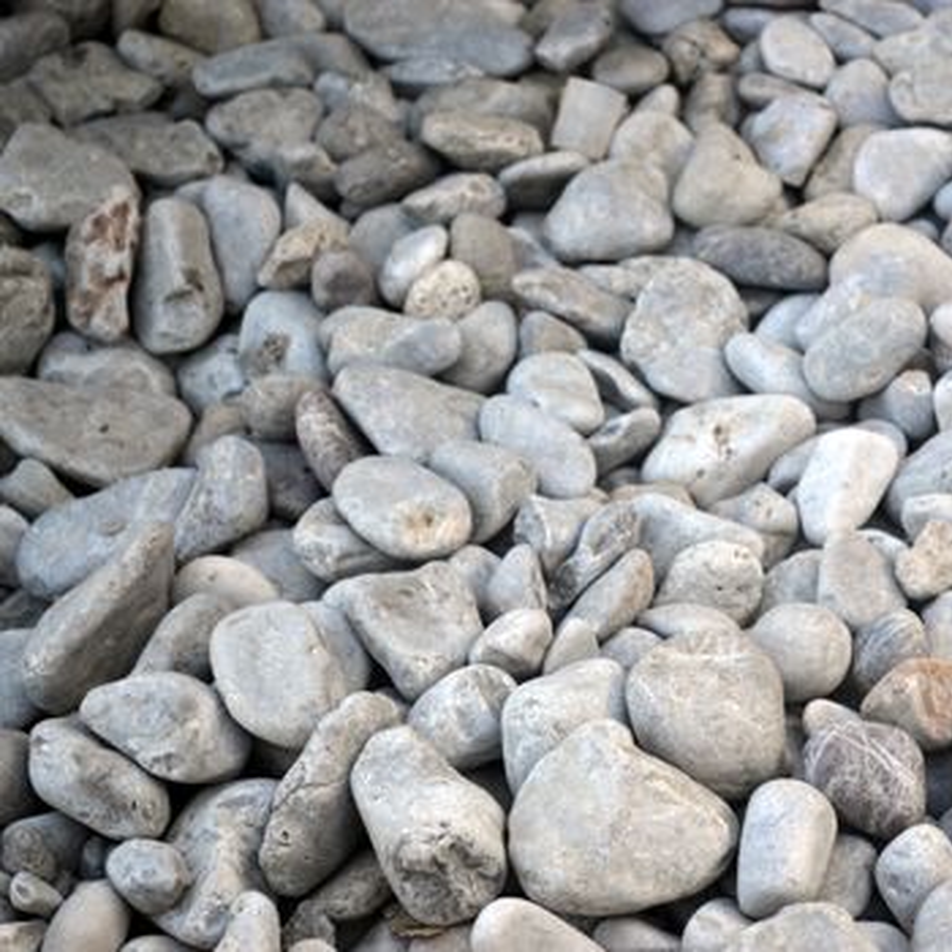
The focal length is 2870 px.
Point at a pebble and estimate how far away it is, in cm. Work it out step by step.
Position in the image: (610, 825)
Edges: (512, 814), (735, 844)
Apparent size = sqrt((735 - 512)**2 + (844 - 814)**2) = 225 px
Actual size ~ 7.0 cm
Depth = focal length * actual size / apparent size = 2870 * 7.0 / 225 = 89.3 cm
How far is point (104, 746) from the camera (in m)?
0.932
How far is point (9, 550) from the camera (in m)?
1.033
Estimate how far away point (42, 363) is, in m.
1.121
